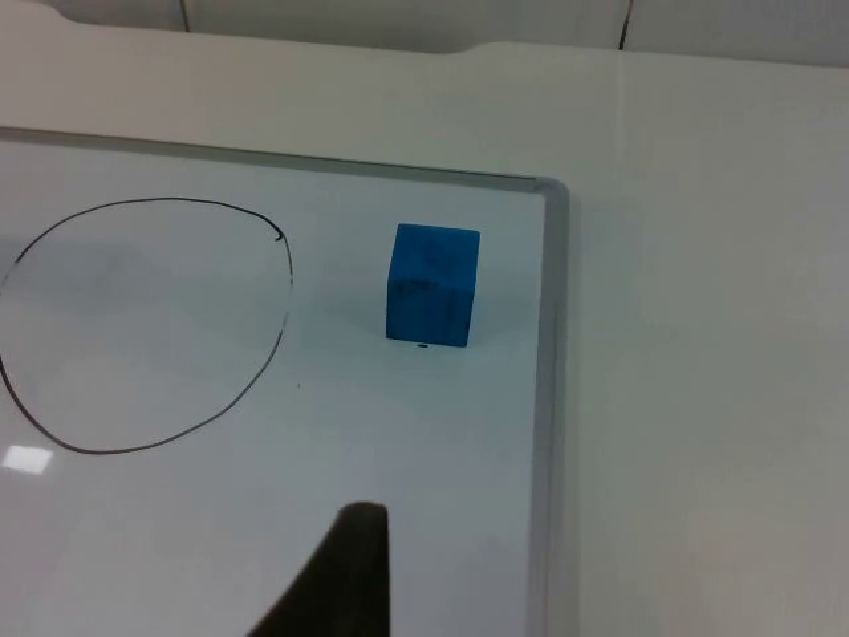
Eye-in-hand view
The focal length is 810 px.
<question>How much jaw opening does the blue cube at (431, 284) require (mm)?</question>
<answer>roughly 48 millimeters</answer>
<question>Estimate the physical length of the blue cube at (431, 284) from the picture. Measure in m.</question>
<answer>roughly 0.07 meters</answer>
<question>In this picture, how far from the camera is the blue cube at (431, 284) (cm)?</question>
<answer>roughly 44 centimeters</answer>
